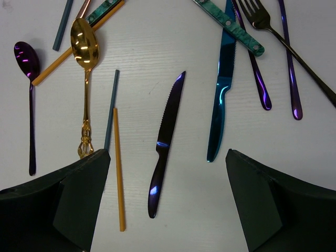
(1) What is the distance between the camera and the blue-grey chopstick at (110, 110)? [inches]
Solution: about 12 inches
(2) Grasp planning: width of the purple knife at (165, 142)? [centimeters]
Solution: about 2 centimeters
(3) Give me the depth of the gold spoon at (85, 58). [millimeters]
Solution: about 286 millimeters
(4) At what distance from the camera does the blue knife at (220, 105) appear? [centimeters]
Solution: about 27 centimeters
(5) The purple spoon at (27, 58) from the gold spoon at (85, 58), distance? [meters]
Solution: about 0.09 meters
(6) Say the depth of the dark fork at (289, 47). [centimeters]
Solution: about 25 centimeters
